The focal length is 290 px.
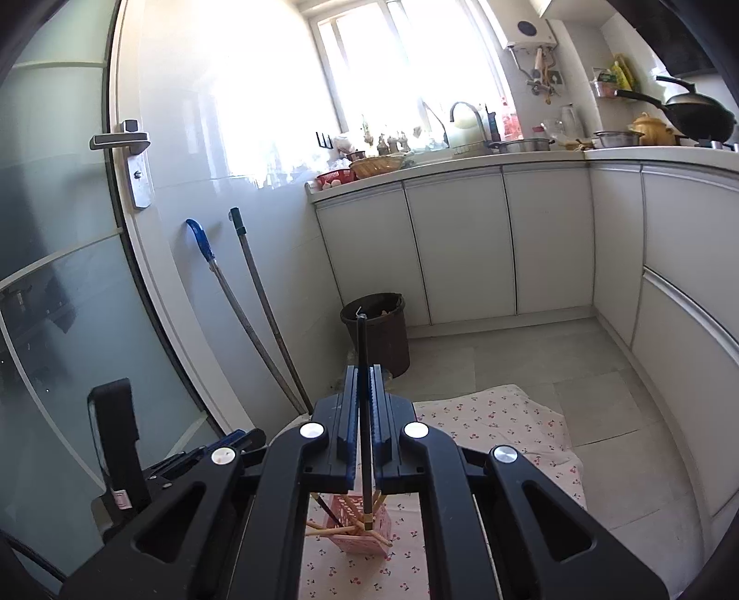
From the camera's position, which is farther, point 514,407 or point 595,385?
point 595,385

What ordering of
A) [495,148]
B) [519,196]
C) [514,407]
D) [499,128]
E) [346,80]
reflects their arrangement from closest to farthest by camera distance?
[514,407], [519,196], [495,148], [499,128], [346,80]

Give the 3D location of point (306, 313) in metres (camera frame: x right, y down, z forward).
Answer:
(-0.219, 0.029, 1.063)

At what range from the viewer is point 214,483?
0.166ft

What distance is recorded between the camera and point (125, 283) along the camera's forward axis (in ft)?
1.102

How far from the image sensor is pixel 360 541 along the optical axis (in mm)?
273

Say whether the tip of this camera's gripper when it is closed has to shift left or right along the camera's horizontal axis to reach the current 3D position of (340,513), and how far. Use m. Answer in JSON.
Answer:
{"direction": "left", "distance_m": 0.036}

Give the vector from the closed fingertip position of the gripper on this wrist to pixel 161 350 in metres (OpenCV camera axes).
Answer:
(-0.353, 0.042, 0.269)

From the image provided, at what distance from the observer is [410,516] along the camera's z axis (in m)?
0.366

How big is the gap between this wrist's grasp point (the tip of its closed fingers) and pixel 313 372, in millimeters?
972

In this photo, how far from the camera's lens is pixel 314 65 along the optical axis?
1321mm

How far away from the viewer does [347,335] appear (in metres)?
1.352

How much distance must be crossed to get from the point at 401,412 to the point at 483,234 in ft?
3.671

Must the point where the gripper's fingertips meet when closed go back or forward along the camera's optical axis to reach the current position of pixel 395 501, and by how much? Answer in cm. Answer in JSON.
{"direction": "forward", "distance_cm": 27.4}

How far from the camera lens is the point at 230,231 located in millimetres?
719

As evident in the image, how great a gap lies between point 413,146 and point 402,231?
740 mm

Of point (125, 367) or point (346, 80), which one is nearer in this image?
point (125, 367)

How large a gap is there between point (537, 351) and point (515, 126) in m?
1.230

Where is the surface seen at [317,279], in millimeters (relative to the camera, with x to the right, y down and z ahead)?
(-194, -105, 1168)

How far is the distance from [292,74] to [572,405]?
1871mm

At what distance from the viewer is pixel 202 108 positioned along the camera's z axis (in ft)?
1.893

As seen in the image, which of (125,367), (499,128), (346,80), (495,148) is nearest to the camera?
(125,367)

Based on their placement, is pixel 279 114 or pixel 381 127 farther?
pixel 381 127

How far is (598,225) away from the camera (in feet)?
2.742

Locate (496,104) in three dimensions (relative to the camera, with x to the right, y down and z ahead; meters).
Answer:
(0.768, -1.173, 1.218)

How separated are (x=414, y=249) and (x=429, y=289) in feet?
0.616

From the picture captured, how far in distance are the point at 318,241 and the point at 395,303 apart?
43.0 centimetres
